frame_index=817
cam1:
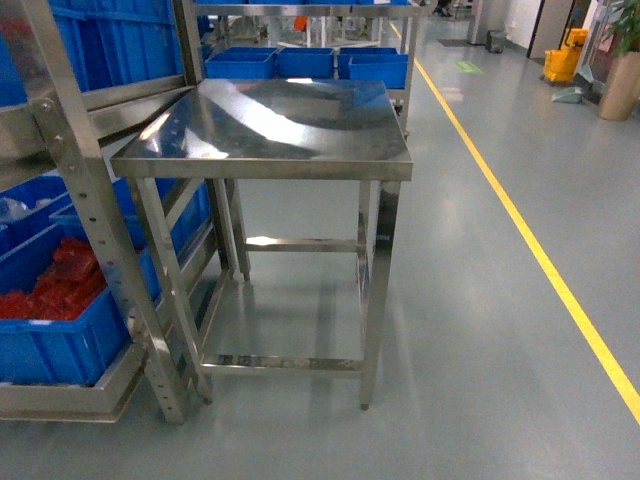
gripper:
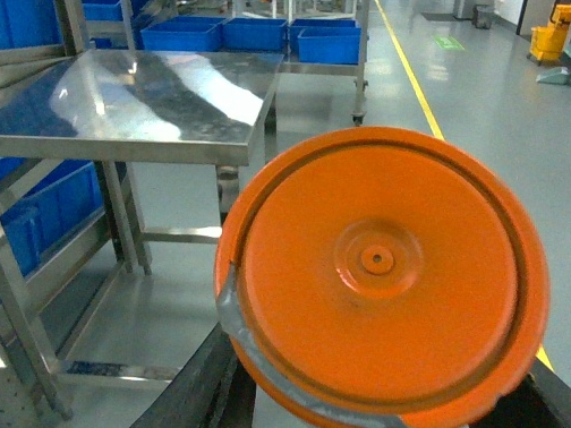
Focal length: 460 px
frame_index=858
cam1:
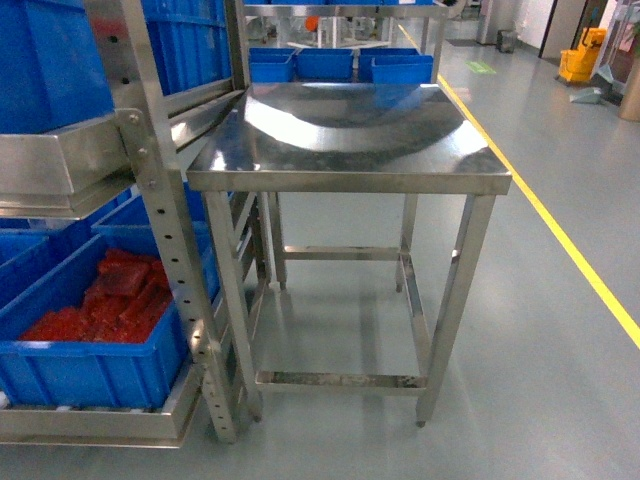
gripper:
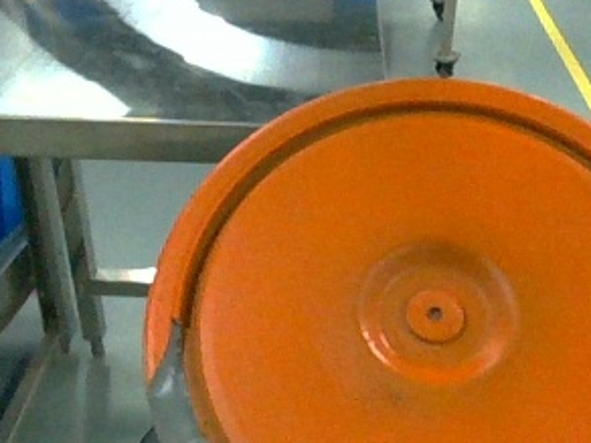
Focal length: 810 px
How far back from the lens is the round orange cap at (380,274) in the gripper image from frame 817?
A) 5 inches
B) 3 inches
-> B)
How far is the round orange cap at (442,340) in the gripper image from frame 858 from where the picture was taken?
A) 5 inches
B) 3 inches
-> B)
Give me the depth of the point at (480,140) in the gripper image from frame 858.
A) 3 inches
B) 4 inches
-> A)
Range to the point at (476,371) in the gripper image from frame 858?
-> 3 inches
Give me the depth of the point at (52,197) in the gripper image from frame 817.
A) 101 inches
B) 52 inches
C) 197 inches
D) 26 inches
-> B)
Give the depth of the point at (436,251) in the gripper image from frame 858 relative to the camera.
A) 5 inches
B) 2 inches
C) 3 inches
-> C)
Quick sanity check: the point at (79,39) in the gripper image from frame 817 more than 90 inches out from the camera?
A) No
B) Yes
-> A)
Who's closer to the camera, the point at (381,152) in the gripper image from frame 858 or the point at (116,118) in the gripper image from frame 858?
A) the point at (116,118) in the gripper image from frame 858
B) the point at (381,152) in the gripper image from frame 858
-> B)
